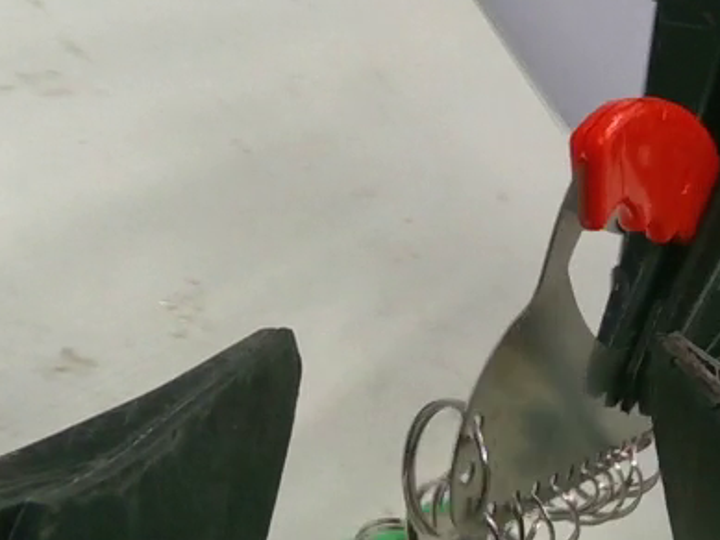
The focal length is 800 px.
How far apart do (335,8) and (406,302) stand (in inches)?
10.61

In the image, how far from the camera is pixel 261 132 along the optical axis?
0.544 m

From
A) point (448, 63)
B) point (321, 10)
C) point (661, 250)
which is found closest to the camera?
point (661, 250)

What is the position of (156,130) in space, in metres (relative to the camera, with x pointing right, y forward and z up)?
(-0.116, 0.492, 0.082)

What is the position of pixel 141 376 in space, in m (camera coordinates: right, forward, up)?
(-0.103, 0.413, -0.051)

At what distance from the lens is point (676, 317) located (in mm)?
183

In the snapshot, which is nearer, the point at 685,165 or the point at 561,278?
the point at 561,278

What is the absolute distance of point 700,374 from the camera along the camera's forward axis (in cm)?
11.1

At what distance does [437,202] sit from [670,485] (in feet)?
1.677

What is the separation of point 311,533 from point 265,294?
0.138 m

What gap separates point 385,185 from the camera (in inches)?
23.56

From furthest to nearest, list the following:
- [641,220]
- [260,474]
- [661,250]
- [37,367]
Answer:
[37,367]
[661,250]
[641,220]
[260,474]

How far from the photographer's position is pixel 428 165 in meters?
0.644

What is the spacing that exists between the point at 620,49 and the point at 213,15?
0.467 m

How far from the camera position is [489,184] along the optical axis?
2.256 feet

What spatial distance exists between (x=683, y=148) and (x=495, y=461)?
0.278 feet

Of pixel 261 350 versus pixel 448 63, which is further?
pixel 448 63

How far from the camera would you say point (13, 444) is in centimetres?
36.4

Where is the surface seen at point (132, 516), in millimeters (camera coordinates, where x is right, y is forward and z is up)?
(-24, 91, -26)

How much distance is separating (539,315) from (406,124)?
1.743 feet

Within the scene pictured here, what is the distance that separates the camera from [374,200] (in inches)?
22.94

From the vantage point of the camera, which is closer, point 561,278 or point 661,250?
point 561,278

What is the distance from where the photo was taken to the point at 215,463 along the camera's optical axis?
114 mm
